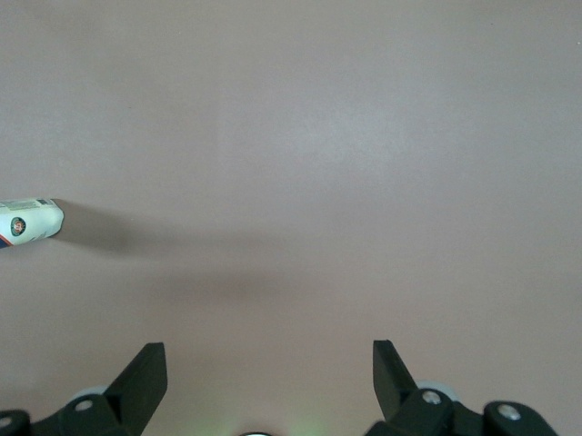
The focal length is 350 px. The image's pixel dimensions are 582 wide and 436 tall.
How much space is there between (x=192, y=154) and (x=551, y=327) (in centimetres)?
75.4

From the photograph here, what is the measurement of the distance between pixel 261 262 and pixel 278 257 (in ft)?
0.111

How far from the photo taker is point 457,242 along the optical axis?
2.138ft

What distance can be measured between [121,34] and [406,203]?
22.95 inches

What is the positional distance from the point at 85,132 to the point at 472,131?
691 mm

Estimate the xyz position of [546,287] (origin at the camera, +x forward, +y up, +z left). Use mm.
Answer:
(663, -130, -483)

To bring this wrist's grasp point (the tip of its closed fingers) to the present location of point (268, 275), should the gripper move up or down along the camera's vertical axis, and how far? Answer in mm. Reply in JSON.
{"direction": "down", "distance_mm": 45}

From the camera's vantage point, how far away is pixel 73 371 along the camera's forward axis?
0.681 metres

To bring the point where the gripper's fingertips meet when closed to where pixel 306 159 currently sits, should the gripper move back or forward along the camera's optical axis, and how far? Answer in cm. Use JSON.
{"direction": "forward", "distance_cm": 46.8}

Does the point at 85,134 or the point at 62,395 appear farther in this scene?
the point at 62,395

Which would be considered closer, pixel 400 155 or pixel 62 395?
pixel 400 155

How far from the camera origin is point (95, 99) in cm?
61.7

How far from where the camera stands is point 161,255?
25.66 inches

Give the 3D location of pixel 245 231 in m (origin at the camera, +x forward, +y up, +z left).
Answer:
(0.647, -0.021, 0.088)

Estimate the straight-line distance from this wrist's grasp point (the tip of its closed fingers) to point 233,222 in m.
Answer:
0.494

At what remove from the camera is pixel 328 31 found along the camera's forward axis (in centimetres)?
60.4

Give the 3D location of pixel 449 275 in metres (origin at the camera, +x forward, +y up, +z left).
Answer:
(0.659, -0.106, -0.294)

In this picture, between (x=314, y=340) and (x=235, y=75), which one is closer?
(x=235, y=75)

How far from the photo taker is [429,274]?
0.659m

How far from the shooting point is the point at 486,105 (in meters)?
0.621

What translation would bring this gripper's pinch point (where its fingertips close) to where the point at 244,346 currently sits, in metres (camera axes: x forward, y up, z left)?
(0.511, -0.185, 0.083)

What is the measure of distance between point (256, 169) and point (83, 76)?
1.129 ft

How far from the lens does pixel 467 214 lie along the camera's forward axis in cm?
64.5

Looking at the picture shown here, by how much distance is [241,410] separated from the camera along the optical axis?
692 mm

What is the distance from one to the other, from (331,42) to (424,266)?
0.437 m
